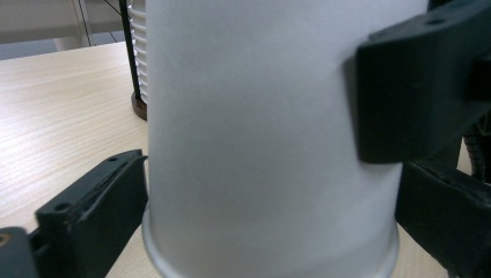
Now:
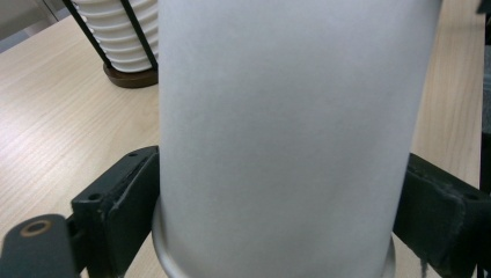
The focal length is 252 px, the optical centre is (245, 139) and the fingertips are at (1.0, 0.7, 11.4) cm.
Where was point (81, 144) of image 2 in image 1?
[86, 160]
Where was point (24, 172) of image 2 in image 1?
[19, 171]
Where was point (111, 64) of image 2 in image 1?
[141, 96]
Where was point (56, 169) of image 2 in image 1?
[52, 179]
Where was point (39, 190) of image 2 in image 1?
[27, 195]
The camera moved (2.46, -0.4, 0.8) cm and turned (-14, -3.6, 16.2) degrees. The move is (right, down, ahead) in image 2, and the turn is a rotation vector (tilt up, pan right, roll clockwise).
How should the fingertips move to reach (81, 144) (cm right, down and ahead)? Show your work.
Match in image 1: (86, 160)
Lens distortion: small
Corrected for the turn = (86, 160) rotated by (14, 3.6, -16.2) degrees = (112, 139)
Shift in x = 112 - 81 = 31 px
Pixels from centre = 112 - 245 = -133 px
Depth = (focal length · move right - pixels from centre · move ahead) / shift = (252 · 2.46 - (-133) · 0.8) / 31 = (619.92 - (-106.4)) / 31 = 726.32 / 31 = 23.4 cm
Right of the camera = (x - centre x) · depth / focal length = (81 - 245) · 23.4 / 252 = -15.2 cm
Down from the camera = (y - centre y) · depth / focal length = (144 - 139) · 23.4 / 252 = 0.5 cm
Offset = (right, down, depth) - fingertips = (-15.2, 0.5, 23.4) - (1.0, 0.7, 11.4) = (-16.2, -0.2, 12.0) cm
If I closed now, would that point be between the fingertips? no
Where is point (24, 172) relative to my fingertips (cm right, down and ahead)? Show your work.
Match in image 1: (19, 171)
Lens distortion: small
Corrected for the turn = (19, 171) rotated by (14, 3.6, -16.2) degrees = (60, 165)
Shift in x = 60 - 24 = 36 px
Pixels from centre = 60 - 245 = -185 px
Depth = (focal length · move right - pixels from centre · move ahead) / shift = (252 · 2.46 - (-185) · 0.8) / 36 = (619.92 - (-148)) / 36 = 767.92 / 36 = 21.3 cm
Right of the camera = (x - centre x) · depth / focal length = (24 - 245) · 21.3 / 252 = -18.7 cm
Down from the camera = (y - centre y) · depth / focal length = (172 - 139) · 21.3 / 252 = 2.8 cm
Offset = (right, down, depth) - fingertips = (-18.7, 2.8, 21.3) - (1.0, 0.7, 11.4) = (-19.7, 2.1, 9.9) cm
If I closed now, would that point be between the fingertips? no
